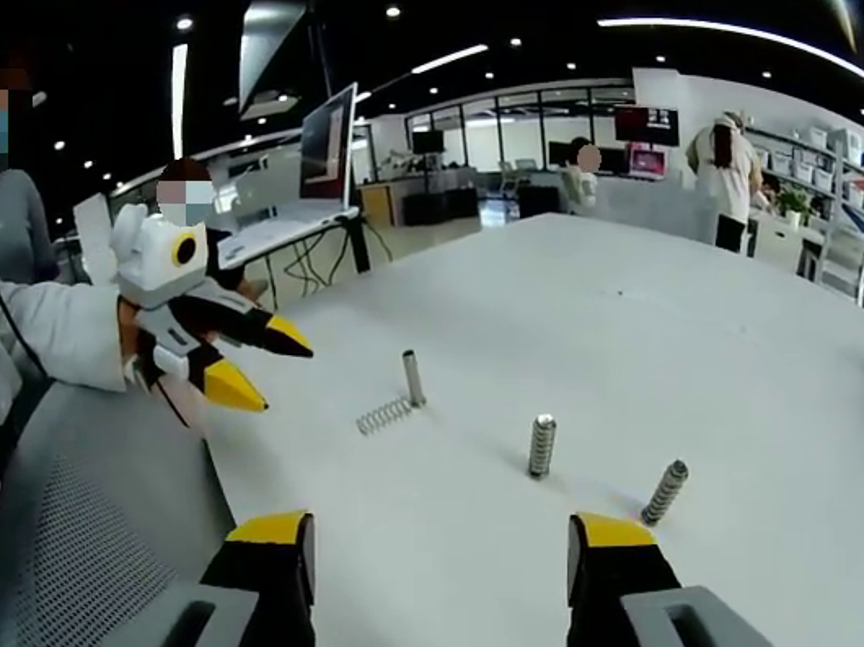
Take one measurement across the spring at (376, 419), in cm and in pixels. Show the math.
True span: about 5.4 cm
Edge pixels: (358, 428), (408, 404)
Apparent span = sqrt((408 - 358)^2 + (428 - 404)^2) = 55 px
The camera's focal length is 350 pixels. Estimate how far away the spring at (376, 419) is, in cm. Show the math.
Distance = focal length * true span / apparent span = 350 * 5.4 / 55 = 34.4 cm
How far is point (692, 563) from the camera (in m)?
0.150
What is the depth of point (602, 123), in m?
3.663
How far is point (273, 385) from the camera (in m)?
0.402
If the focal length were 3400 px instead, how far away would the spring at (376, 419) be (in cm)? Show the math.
Distance = focal length * true span / apparent span = 3400 * 5.4 / 55 = 333.8 cm
